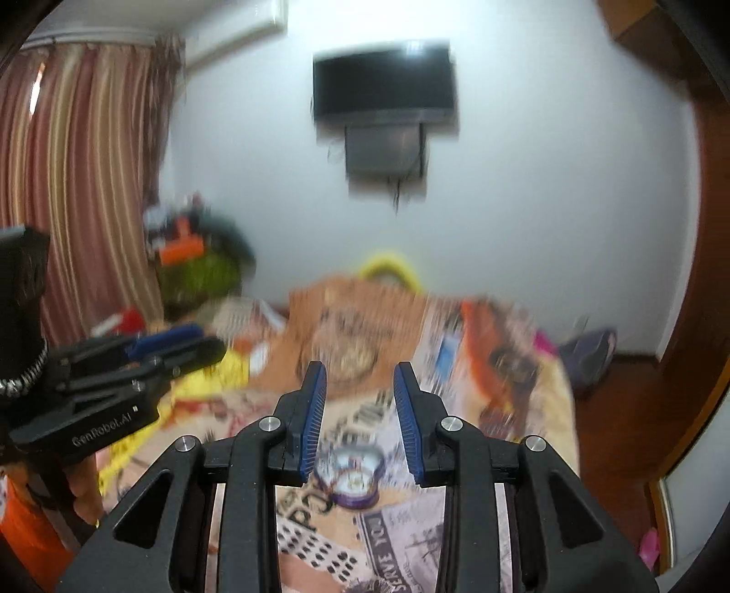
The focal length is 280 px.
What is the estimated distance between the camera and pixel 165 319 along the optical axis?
5.372 feet

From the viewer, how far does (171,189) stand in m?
1.81

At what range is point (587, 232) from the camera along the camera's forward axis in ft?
3.60

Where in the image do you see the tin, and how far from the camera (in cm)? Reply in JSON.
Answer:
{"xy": [350, 477], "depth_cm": 32.4}

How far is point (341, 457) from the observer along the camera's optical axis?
0.36 meters

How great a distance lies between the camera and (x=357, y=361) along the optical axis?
0.70 metres

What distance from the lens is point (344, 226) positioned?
1541 millimetres

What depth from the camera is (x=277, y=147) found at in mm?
1462

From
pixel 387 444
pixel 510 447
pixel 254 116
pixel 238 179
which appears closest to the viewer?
pixel 510 447

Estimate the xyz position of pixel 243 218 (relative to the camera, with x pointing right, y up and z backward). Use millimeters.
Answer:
(-744, 555, -1720)

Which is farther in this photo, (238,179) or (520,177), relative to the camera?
(238,179)

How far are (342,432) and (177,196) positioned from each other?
226.2cm

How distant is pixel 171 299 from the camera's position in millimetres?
1585

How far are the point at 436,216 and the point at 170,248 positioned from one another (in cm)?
147.9

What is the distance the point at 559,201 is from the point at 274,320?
4.920ft

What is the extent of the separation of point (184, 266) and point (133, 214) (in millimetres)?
584

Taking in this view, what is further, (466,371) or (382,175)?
(382,175)

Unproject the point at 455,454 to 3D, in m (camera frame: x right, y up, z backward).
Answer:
(0.028, -0.043, -0.067)
